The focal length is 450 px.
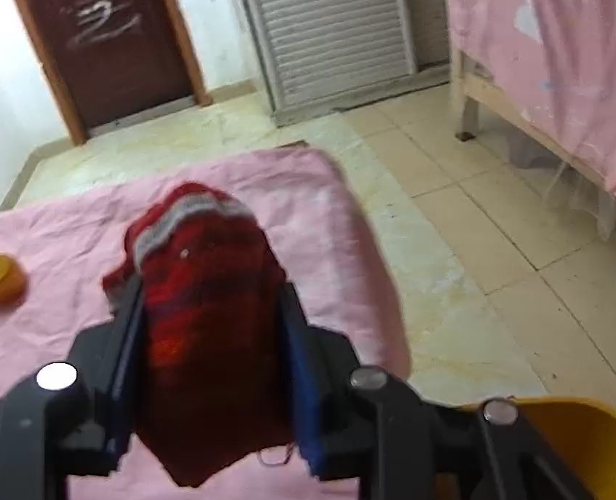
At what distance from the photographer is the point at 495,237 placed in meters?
1.323

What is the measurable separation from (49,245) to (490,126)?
5.703ft

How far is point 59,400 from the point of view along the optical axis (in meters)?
0.069

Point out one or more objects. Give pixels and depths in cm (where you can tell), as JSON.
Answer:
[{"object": "yellow bin", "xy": [590, 466]}, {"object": "red knit sock", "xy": [207, 313], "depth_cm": 9.7}]

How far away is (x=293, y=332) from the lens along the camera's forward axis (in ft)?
0.323

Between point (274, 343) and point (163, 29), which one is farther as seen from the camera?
point (163, 29)

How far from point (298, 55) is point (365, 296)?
1920 millimetres

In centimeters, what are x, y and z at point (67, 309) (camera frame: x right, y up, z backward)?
(-16.0, -4.5, -27.1)

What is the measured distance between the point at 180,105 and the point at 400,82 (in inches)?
51.99

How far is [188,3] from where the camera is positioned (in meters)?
2.162

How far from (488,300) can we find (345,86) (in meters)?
1.366

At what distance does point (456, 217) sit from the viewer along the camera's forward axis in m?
1.426

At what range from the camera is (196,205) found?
110mm

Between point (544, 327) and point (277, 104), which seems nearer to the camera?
point (544, 327)

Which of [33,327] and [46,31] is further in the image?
[46,31]

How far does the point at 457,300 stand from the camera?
46.46 inches

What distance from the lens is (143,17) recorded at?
7.264 feet

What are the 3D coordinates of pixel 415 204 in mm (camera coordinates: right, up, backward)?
(373, 146, -1514)
